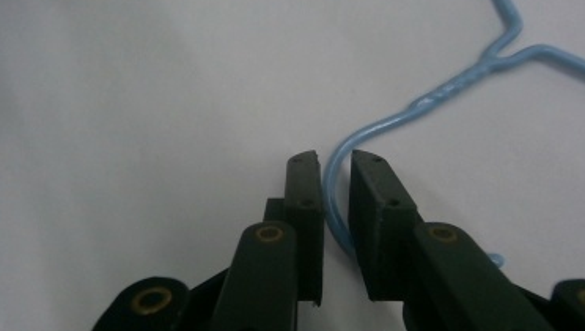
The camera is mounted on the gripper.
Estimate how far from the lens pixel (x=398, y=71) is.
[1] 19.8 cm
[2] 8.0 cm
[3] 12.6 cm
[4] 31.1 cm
3
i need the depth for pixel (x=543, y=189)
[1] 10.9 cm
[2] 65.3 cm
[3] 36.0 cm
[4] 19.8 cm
1
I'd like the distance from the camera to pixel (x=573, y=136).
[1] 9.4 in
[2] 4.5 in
2
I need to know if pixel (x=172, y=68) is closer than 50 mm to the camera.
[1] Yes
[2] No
2
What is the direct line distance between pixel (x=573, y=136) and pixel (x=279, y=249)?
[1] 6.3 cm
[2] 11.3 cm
2
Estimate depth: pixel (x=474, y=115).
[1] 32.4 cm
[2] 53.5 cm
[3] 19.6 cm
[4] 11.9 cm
4
